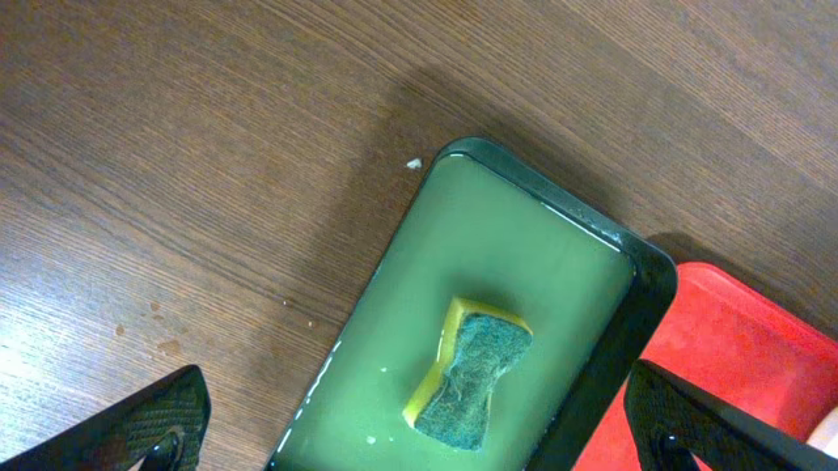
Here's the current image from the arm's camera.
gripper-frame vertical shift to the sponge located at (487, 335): 10.9 cm down
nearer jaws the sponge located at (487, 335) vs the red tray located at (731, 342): The sponge
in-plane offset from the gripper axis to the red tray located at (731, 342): 25.4 cm right and 15.6 cm down
